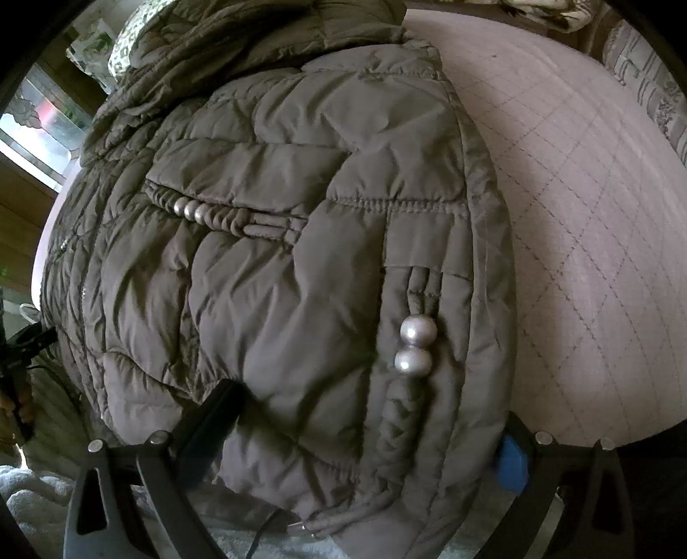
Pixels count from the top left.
Input: Estimate how far from the lens the beads located at column 414, row 346 is. Report lengths in inches. Answer in JSON.
Output: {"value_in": 3.0}
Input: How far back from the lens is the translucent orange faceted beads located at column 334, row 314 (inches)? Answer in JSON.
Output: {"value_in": null}
Input: What's the camera's distance to the spot at pixel column 497, row 293 (inches)? Answer in JSON.
Output: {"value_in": 3.0}
